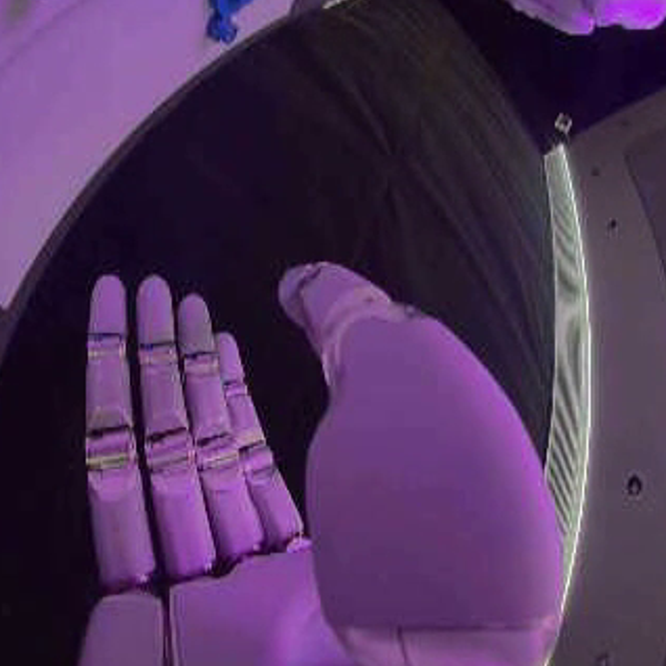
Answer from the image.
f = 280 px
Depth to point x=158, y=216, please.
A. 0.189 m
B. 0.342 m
A
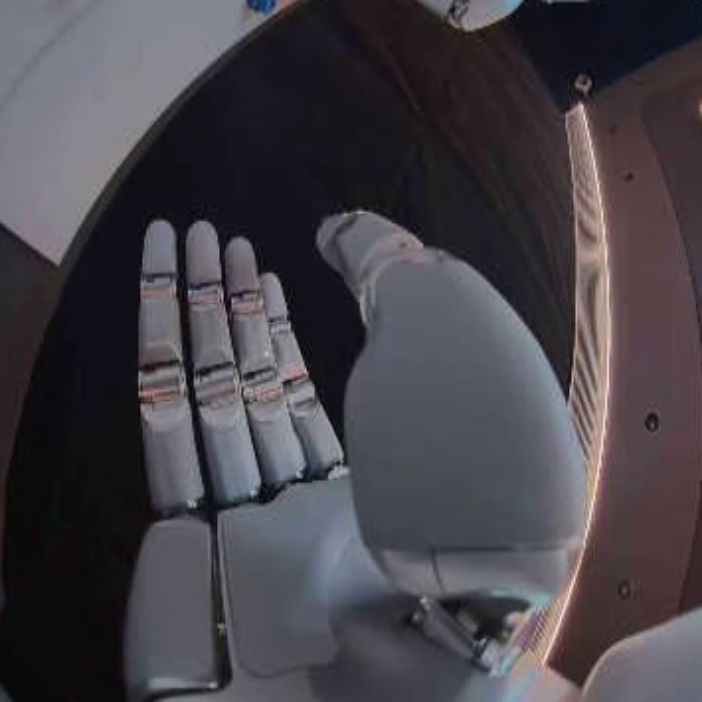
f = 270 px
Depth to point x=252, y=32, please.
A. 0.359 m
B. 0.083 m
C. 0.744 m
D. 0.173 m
D
